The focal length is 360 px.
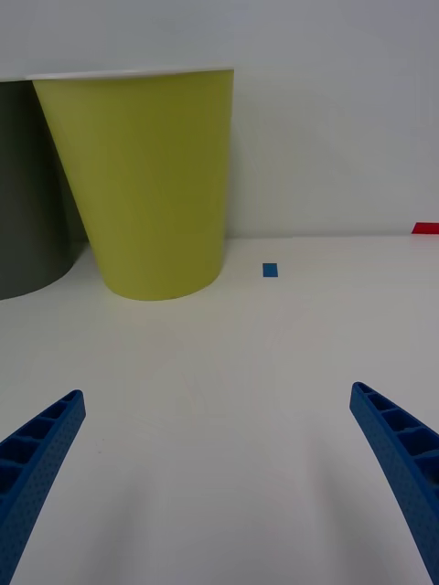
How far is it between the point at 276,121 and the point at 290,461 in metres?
0.406

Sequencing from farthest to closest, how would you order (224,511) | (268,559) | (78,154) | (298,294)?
(298,294) > (78,154) > (224,511) > (268,559)

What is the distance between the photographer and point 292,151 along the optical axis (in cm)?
48.3

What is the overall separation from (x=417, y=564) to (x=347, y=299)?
10.29 inches

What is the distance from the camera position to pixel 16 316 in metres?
0.401

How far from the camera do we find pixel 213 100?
32.3cm

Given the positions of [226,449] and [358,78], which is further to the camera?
[358,78]

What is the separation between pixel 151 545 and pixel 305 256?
1.287 feet

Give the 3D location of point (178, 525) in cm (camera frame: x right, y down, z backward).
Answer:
(-2.2, 13.6, -21.0)

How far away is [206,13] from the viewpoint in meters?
0.410

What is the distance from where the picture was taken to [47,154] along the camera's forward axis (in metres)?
0.400

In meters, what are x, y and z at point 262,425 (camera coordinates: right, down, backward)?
(0.034, 0.097, -0.267)

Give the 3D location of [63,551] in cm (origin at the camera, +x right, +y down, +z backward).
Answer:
(-8.6, 14.5, -20.0)

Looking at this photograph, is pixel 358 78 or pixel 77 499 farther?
pixel 358 78

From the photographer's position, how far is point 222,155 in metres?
0.376

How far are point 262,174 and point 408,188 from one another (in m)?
0.208

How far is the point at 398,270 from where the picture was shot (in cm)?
45.8

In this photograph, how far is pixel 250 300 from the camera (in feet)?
1.354

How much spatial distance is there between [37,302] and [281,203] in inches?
13.86

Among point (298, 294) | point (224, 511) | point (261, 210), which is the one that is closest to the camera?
point (224, 511)

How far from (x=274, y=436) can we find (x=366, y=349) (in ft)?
0.436

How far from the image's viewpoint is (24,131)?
14.19 inches

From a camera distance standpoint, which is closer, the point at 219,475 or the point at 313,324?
the point at 219,475
